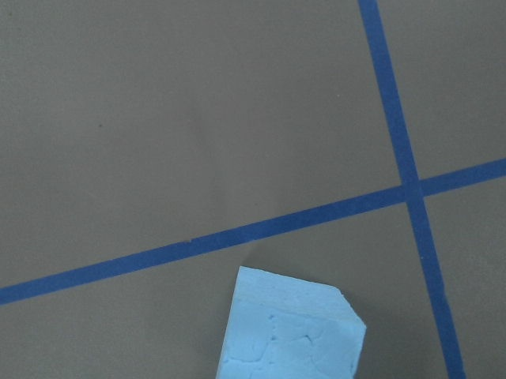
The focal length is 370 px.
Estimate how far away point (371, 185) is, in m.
0.211
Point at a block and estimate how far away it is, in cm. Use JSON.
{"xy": [294, 328], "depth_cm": 15.6}
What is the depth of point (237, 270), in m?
0.214
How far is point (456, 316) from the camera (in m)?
0.214
